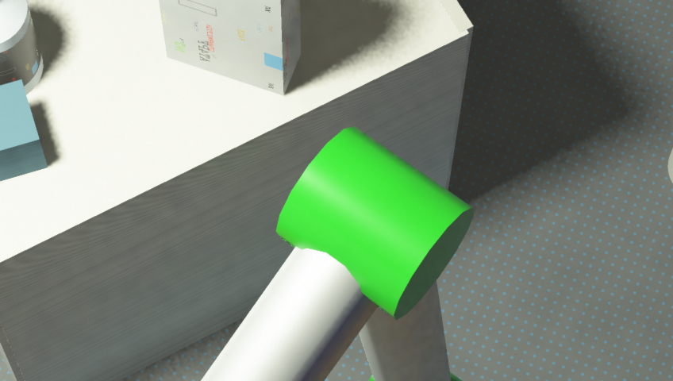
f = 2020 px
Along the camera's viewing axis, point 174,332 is 180 cm out.
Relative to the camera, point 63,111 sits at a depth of 153 cm.
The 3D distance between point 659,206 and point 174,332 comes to 47 cm.
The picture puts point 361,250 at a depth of 109 cm.
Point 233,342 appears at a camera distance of 113 cm.
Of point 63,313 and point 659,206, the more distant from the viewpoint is point 659,206.
